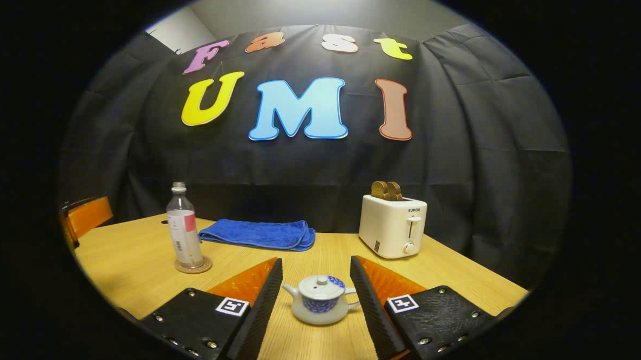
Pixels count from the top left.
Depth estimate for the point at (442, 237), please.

59.1 centimeters

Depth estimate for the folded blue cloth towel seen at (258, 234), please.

47.6 centimeters

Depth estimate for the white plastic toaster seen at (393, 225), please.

37.0 centimeters

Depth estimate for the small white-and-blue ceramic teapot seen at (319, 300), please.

15.9 centimeters

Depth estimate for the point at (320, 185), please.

60.0 centimeters

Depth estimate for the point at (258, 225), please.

55.6 centimeters

